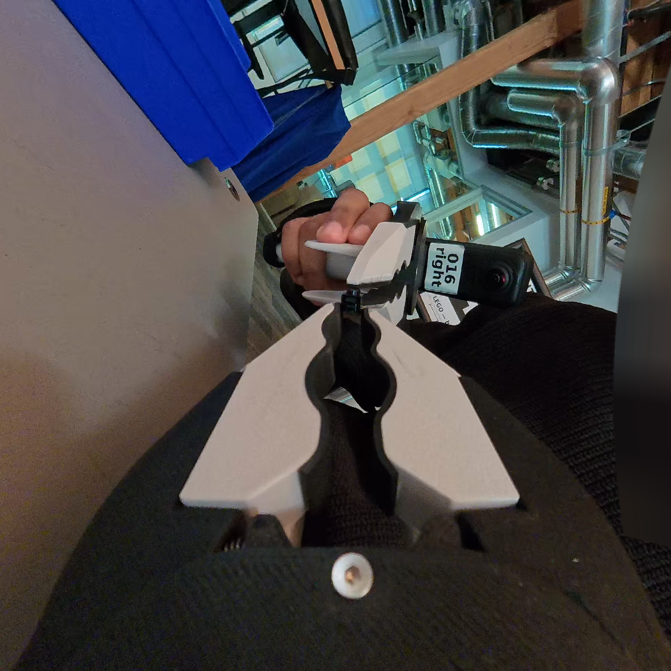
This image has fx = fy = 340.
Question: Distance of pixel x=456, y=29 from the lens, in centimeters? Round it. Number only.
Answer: 346

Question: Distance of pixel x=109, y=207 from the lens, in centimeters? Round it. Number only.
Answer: 22

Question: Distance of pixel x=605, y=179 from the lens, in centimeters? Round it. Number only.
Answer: 226

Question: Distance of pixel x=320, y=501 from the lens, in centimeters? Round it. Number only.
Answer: 20

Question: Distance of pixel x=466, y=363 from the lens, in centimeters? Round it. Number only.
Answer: 32

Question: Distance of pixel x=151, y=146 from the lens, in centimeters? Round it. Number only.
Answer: 32

